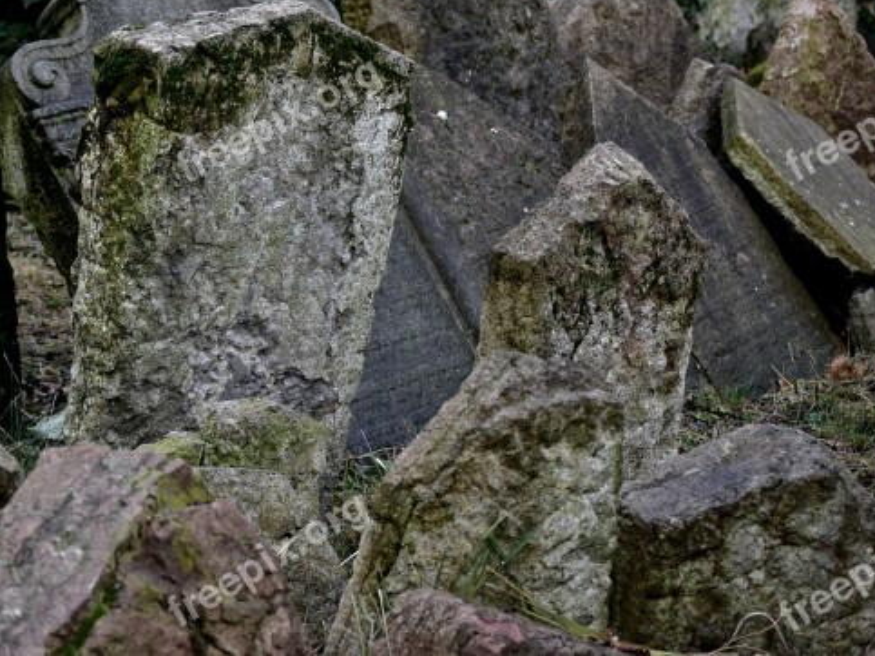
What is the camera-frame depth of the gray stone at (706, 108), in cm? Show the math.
Edges: (731, 65), (705, 146)
Real size across the view ≈ 33.1 cm
Size in the image = sqrt((731 - 705)^2 + (146 - 65)^2) = 85 px
Focal length ≈ 1650 px
Distance = focal length * real size / size in the image = 1650 * 33.1 / 85 = 642.5 cm
